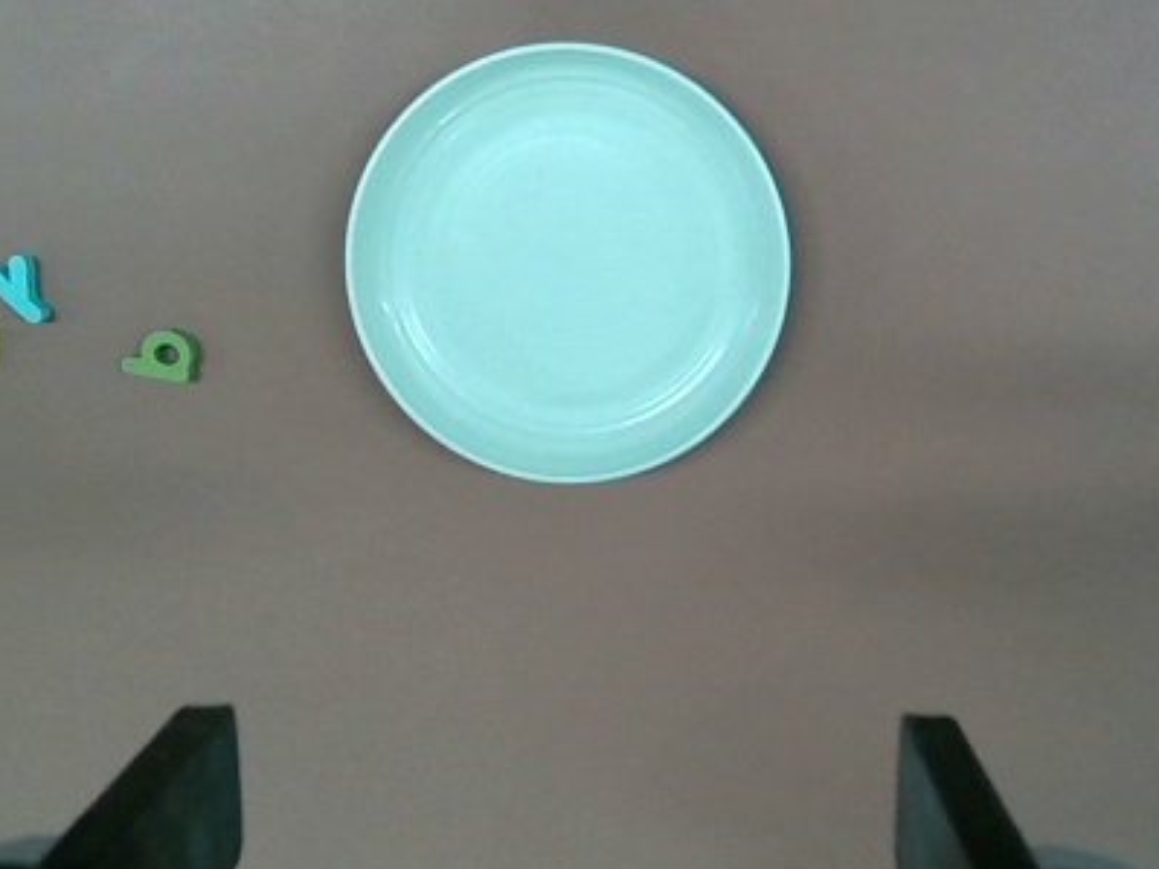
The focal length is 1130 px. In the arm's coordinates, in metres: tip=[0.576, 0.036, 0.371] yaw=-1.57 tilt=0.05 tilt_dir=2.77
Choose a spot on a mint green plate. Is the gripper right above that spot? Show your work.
Mint green plate: pixel (564, 222)
Spot straight below the gripper: (635, 329)
Error right in the picture ≈ -0.032 m
Error up in the picture ≈ 0.050 m
Picture right, in the arm's axes = (cos(yaw), sin(yaw)) = (cos(-1.57), sin(-1.57)) = (0.001, -1.000)
Picture up, in the arm's axes = (-sin(yaw), cos(yaw)) = (1.000, 0.001)
Move = error right × picture right + error up × picture up = -0.032 × (0.001, -1.000) + 0.050 × (1.000, 0.001) = (0.050, 0.032) m
Goal = tip + move = (0.576, 0.036) + (0.050, 0.032) = (0.626, 0.068) m
Distance to move = √(0.050² + 0.032²) = 0.059 m
Lined up (within 0.02 m)? 0.059 ≥ 0.02, so no
